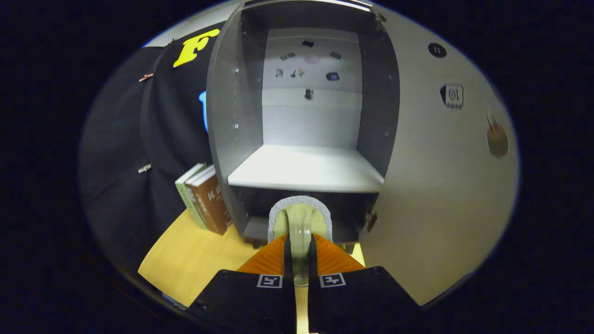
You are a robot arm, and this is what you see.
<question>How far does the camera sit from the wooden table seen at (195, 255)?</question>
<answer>~0.354 m</answer>
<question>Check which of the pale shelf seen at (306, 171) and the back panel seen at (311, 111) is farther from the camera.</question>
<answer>The back panel</answer>
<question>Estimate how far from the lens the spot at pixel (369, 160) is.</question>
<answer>~0.397 m</answer>
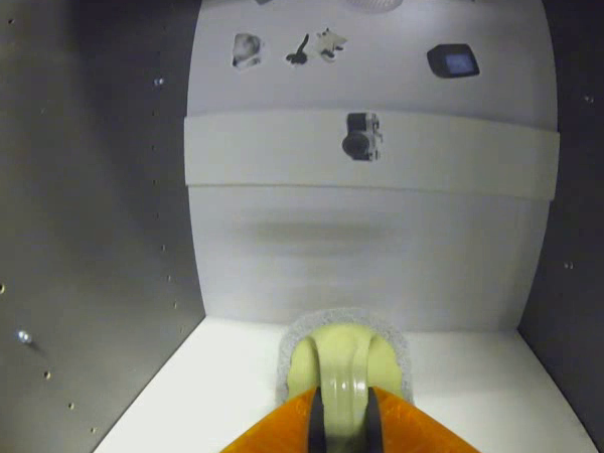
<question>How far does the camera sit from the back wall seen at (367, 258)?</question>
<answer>~0.286 m</answer>
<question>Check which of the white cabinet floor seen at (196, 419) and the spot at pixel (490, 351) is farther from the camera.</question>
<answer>The spot at pixel (490, 351)</answer>
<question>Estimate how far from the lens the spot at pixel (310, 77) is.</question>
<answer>~0.257 m</answer>
